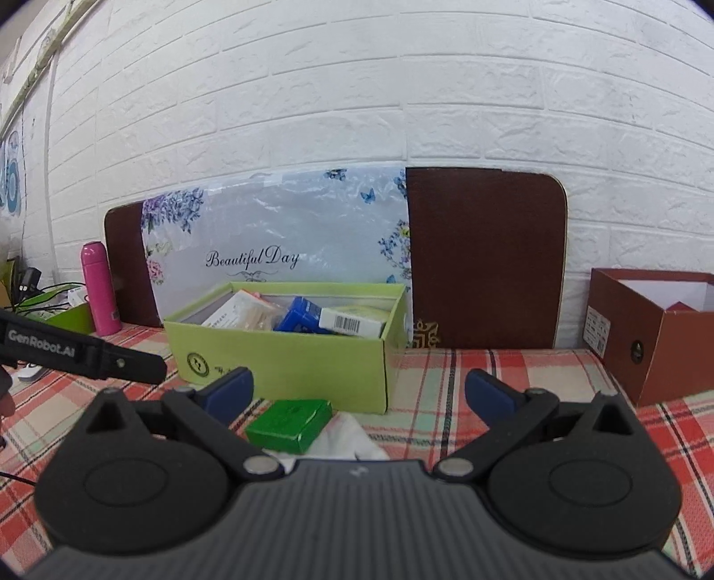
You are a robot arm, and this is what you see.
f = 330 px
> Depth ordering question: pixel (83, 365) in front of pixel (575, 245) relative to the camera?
yes
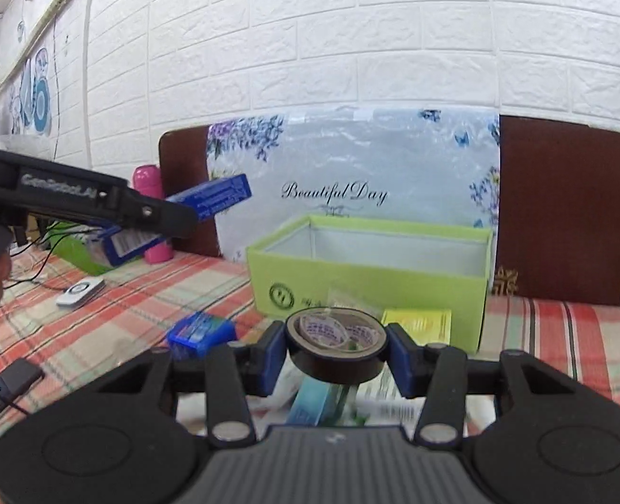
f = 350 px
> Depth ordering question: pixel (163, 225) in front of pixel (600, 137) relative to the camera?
yes
